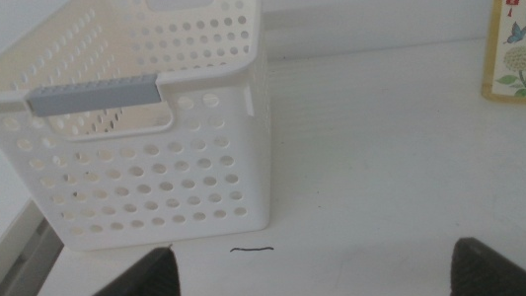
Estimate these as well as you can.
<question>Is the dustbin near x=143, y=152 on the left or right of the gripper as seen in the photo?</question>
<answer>Relative to my fingers, the dustbin near x=143, y=152 is on my left.</answer>
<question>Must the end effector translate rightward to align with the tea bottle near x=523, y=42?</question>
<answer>yep</answer>
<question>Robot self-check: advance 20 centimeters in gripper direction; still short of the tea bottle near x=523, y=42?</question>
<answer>yep</answer>
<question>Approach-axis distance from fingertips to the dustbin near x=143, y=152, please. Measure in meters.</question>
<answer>Only counting the approach direction, the dustbin near x=143, y=152 is forward of the fingertip plane by 0.159 meters.</answer>
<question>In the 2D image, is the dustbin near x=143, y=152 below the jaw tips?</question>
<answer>Nope.</answer>
